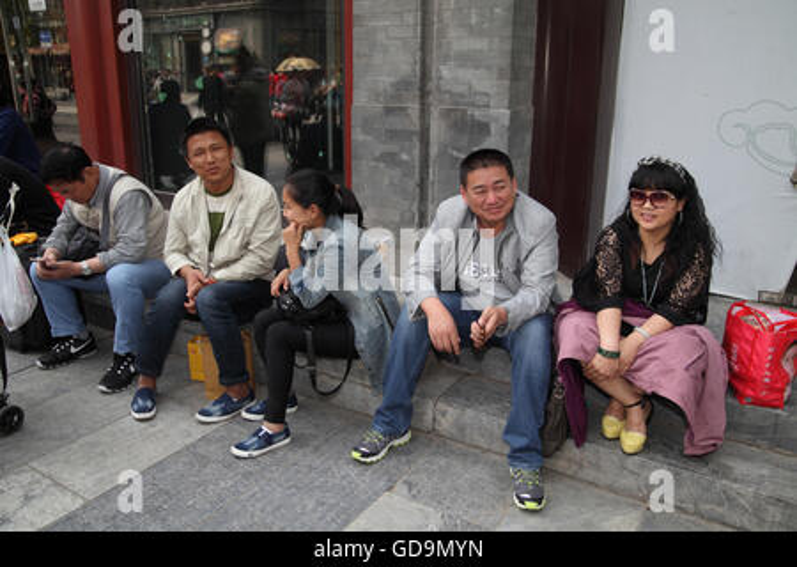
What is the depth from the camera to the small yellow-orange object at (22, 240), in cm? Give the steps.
Edge pixels: (11, 241), (38, 236)
Real span across the line of sight: about 19.0 cm
Span in pixels = sqrt((38 - 11)^2 + (241 - 236)^2) = 27 px
Focal length: about 650 px
Distance = focal length * real span / span in pixels = 650 * 19.0 / 27 = 457.4 cm
